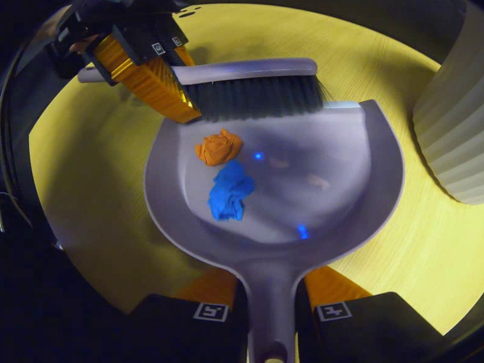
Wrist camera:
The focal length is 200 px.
Where along the depth axis is the crumpled orange paper ball at (218,148), counting from the camera? Use cm.
17.0

How wide does the hand have to open to take the crumpled orange paper ball at (218,148)? Use cm.
4.3

How far from the camera would you say the crumpled blue paper ball at (230,191) is? Use cm.
16.1

